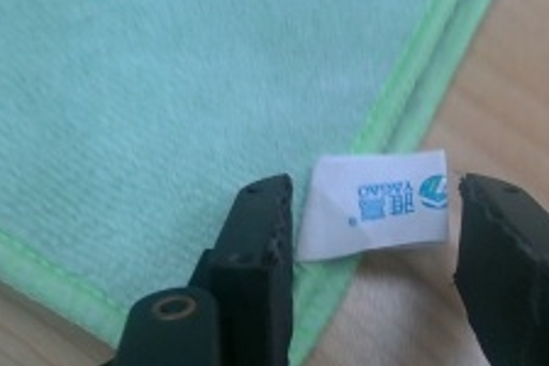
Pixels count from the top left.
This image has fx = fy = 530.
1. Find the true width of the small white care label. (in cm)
1.7
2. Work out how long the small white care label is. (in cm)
2.6
